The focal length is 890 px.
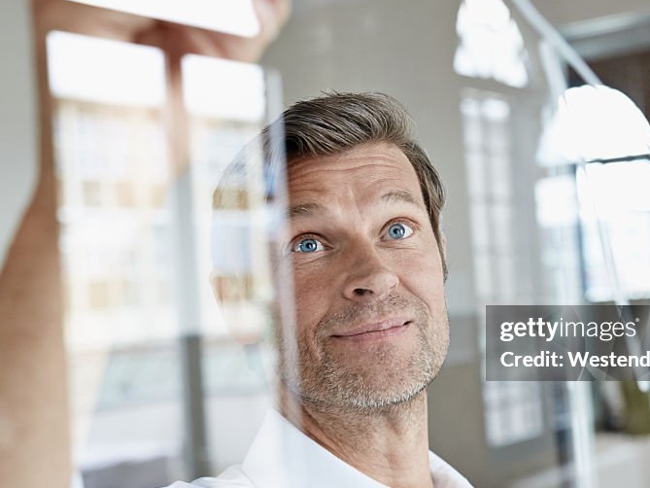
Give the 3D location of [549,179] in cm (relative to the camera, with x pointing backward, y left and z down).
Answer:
(-73, -19, -5)

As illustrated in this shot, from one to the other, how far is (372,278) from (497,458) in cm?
20

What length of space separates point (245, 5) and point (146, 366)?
323mm

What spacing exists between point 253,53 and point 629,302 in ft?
1.25

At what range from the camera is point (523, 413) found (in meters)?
0.74

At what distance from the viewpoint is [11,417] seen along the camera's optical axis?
2.57ft

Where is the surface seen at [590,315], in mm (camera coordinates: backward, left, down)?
(-731, -222, 60)

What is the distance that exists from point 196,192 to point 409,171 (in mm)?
193

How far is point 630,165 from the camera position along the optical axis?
0.73 meters

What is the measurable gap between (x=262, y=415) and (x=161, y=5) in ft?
1.17

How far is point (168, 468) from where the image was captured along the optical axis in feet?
2.47

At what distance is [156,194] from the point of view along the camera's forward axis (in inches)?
30.9

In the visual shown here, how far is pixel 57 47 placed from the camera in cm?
81

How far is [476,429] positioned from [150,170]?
14.1 inches

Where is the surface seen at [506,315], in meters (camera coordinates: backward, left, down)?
(-0.74, -0.15, 0.06)

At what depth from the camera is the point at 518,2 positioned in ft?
2.48

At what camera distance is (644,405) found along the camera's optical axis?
731 millimetres

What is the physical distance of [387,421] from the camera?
0.69 metres
